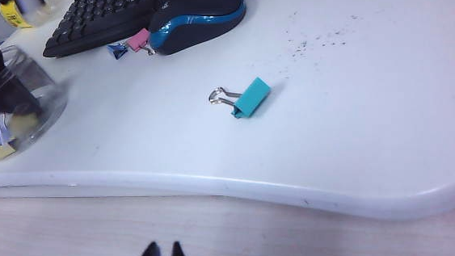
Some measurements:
Answer with one object name: which is farther from the gripper's fingertips, the teal clip at (244, 107) or the pink clip at (138, 40)? Answer in JSON. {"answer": "pink clip"}
If the fingertips moved straight toward the mouse and could travel 30 cm, would they fall short of it? Answer in JSON. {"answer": false}
